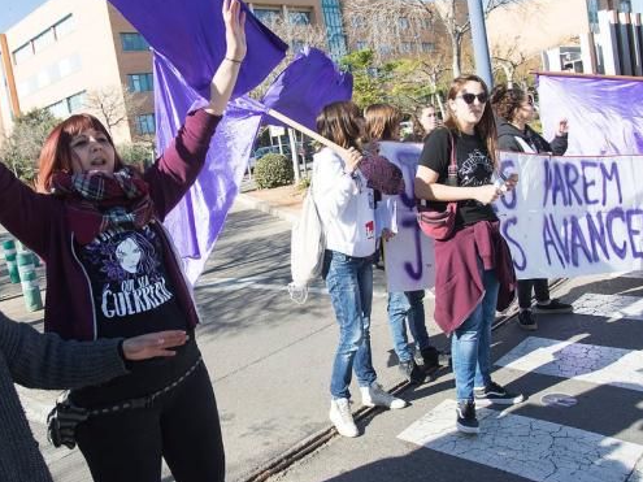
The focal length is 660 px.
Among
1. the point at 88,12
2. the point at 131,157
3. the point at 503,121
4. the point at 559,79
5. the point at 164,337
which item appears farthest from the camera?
the point at 88,12

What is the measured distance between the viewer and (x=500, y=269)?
3.84 metres

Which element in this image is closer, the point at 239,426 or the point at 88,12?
the point at 239,426

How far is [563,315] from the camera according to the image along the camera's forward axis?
5.89 metres

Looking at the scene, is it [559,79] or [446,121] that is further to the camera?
[559,79]

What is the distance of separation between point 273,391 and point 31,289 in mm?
5743

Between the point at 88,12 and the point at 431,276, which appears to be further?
the point at 88,12

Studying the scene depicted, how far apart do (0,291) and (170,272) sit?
1049 cm

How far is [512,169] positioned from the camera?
16.9 feet

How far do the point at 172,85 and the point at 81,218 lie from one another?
5.51ft

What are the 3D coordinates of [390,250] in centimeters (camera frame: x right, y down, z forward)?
(48, 6, 477)

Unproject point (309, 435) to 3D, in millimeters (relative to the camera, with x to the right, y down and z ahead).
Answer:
(-83, 1193, 4046)

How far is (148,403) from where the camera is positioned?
83.8 inches

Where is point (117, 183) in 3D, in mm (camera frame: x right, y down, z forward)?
(-712, -200, 2215)

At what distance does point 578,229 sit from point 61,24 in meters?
54.1

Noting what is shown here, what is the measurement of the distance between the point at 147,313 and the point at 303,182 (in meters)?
19.1

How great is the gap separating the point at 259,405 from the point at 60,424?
2.75m

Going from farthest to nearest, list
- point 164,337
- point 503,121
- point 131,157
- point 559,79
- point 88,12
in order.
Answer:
1. point 88,12
2. point 131,157
3. point 559,79
4. point 503,121
5. point 164,337

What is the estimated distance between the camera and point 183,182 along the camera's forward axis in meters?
2.53

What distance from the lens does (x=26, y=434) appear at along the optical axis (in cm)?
180

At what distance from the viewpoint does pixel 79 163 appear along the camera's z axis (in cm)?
229

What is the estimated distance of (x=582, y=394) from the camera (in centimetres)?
426

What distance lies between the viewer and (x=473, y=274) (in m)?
3.72
